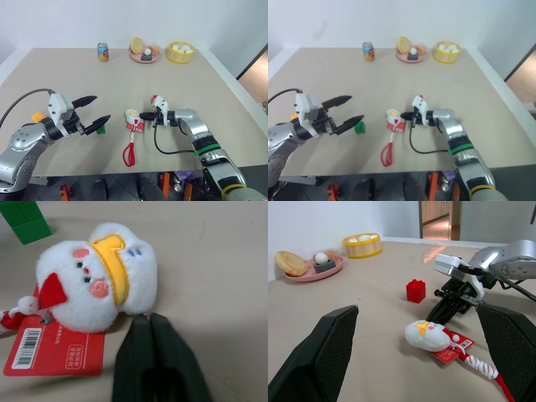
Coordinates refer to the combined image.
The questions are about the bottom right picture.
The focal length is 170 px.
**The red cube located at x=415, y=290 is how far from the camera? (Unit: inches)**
Around 14.0 in

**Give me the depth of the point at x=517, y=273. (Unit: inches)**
Around 10.9 in

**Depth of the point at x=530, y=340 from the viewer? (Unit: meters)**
Around 0.060 m

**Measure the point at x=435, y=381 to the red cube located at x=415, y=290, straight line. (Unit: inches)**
Around 7.4 in

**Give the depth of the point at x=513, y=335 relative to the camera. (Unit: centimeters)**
Around 6.8 cm

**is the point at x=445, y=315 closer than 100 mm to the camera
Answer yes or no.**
No

